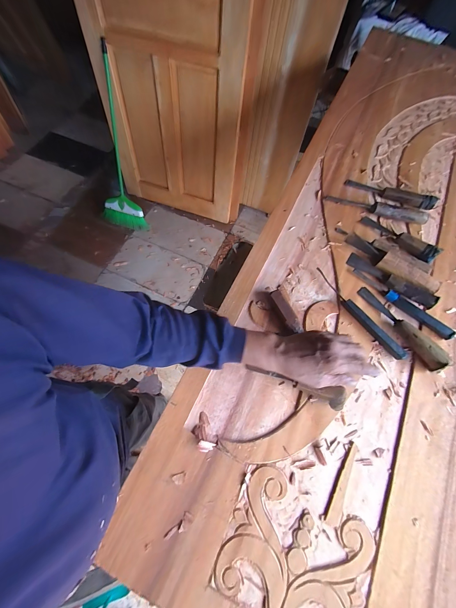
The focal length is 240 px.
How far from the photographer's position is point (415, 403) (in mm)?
455

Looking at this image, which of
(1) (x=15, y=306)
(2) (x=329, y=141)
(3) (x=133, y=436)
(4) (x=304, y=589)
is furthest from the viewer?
(2) (x=329, y=141)

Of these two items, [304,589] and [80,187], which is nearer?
[304,589]

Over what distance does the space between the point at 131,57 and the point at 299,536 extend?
174.6cm

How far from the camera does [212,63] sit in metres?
1.036

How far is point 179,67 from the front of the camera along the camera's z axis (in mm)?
1094

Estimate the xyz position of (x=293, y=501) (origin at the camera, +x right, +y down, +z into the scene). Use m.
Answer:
(0.108, 0.327, 0.397)

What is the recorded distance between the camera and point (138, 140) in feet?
4.677

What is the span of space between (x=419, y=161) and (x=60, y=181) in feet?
7.092

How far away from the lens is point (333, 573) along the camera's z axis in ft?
1.191

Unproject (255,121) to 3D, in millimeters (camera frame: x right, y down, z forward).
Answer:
(145, -947, 1242)

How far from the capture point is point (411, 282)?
0.514 metres

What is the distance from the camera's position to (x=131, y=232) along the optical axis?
163.3 cm

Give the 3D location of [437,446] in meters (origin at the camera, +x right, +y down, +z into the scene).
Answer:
(0.373, 0.254, 0.428)

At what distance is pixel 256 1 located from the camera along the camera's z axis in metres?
0.882

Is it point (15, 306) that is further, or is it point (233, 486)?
point (233, 486)

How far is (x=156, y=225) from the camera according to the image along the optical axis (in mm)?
1657

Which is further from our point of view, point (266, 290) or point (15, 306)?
point (266, 290)

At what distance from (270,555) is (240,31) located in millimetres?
1581

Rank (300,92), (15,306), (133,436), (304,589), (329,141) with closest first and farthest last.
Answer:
(15,306)
(304,589)
(133,436)
(329,141)
(300,92)

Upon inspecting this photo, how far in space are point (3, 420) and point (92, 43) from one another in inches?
64.77

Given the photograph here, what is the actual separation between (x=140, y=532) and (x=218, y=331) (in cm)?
33.5

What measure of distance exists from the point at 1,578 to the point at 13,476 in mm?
80
